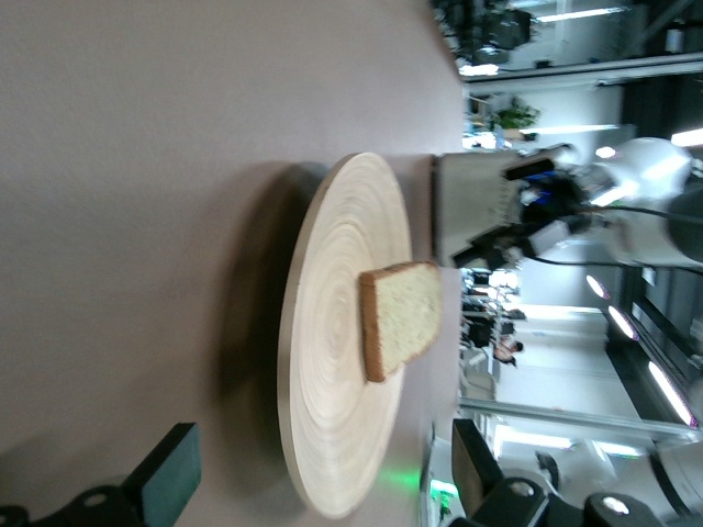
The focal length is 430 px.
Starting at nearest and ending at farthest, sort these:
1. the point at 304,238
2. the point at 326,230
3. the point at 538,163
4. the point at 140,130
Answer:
the point at 140,130, the point at 304,238, the point at 326,230, the point at 538,163

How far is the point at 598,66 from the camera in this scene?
126.0 centimetres

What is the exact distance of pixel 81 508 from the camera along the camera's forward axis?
0.100 meters

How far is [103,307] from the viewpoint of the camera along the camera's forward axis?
0.570 feet

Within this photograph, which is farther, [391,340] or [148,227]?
[391,340]

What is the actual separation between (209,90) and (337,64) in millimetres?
202

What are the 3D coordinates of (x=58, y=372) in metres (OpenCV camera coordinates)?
(-0.110, 0.039, 0.157)

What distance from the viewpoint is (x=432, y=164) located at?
0.891 meters

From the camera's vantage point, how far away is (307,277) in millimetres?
273

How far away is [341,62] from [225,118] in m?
0.205

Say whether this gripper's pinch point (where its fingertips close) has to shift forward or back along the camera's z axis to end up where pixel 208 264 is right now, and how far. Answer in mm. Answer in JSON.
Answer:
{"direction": "forward", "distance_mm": 69}

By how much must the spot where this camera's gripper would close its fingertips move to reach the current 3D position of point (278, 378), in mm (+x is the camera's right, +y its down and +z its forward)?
(-32, -2, 69)

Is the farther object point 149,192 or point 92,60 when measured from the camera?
point 149,192

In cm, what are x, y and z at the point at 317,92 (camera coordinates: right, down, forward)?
(-3.1, -14.8, 35.7)

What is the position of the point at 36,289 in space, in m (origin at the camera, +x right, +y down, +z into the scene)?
(-0.112, 0.007, 0.149)

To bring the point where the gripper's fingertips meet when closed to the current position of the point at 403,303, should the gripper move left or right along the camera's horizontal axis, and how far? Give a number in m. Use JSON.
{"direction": "right", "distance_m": 0.066}

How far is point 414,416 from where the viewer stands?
80.4 centimetres

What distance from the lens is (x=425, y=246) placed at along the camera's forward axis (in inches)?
33.59

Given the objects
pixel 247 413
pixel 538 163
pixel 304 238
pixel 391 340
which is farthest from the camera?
pixel 538 163

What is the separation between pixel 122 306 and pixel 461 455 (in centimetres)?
14.9

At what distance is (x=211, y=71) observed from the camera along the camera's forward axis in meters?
0.231

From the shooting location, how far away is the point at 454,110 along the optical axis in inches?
46.46

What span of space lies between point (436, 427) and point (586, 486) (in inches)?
14.34

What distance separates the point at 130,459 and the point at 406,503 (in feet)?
2.294

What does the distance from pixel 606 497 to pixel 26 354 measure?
0.181 m

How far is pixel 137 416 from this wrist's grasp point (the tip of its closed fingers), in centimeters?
9.3

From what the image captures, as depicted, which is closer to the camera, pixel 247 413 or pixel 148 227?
pixel 148 227
